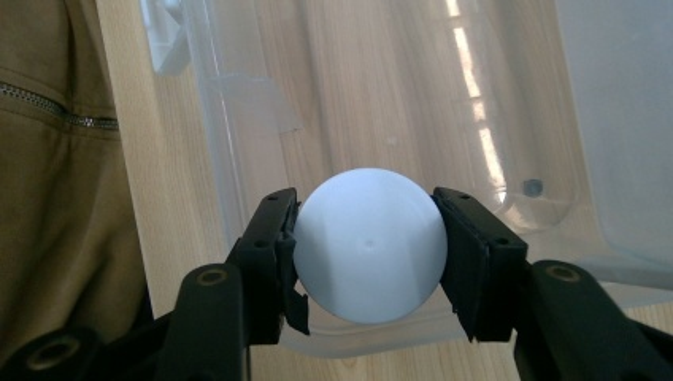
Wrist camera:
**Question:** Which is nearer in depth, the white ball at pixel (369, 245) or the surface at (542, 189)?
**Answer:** white ball at pixel (369, 245)

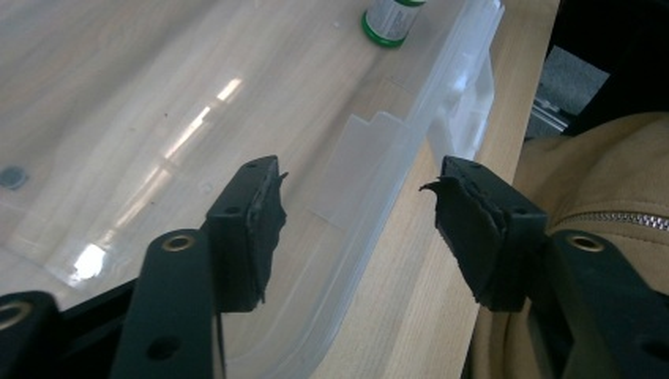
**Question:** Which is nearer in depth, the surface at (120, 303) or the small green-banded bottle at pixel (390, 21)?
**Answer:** surface at (120, 303)

